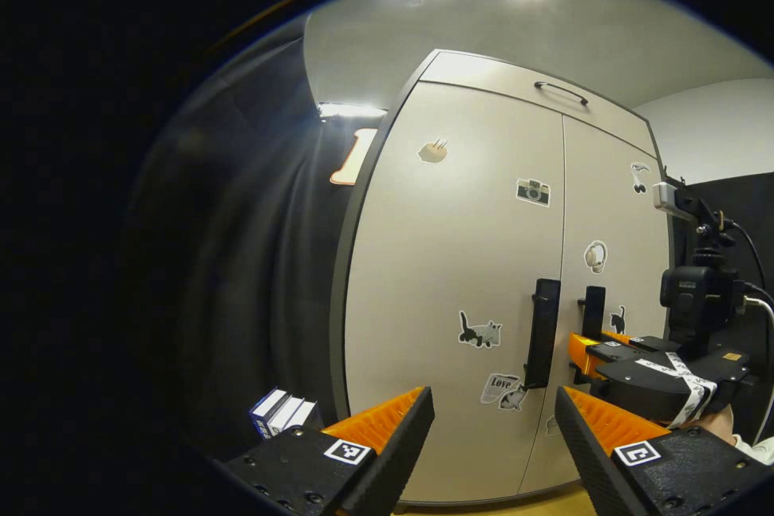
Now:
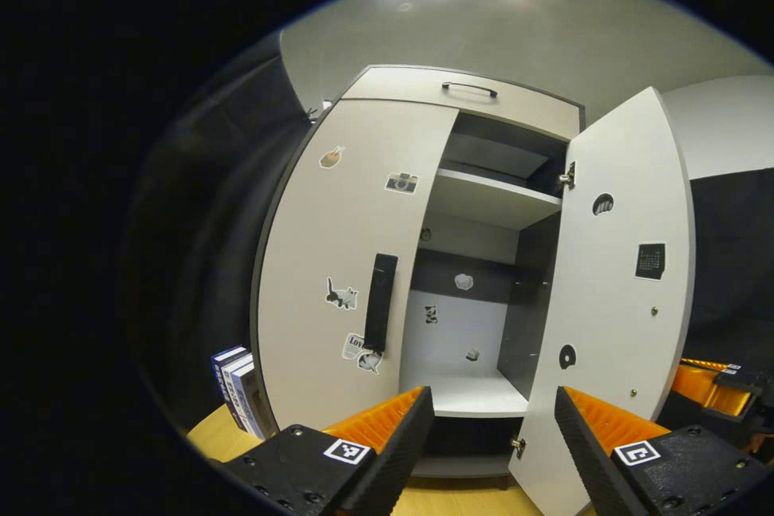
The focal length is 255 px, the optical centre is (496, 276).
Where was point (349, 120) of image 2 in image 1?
[442, 107]
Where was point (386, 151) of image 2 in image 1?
[501, 152]
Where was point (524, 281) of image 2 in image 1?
hidden
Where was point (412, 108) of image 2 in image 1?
[513, 104]
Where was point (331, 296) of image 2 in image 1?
[467, 334]
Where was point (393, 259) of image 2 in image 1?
[556, 285]
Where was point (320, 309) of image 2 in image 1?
[452, 351]
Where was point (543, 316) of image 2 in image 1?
hidden
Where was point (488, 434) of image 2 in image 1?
hidden
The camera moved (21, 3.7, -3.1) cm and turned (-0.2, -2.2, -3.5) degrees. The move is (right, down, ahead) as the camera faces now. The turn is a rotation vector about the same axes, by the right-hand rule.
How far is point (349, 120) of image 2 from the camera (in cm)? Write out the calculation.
Same point in image 1: (442, 107)
Lens distortion: too large to triangulate
Depth by eye ≈ 31.2 cm
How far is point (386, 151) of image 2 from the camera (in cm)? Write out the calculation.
Same point in image 1: (501, 152)
Lens distortion: too large to triangulate
Depth by eye ≈ 33.5 cm
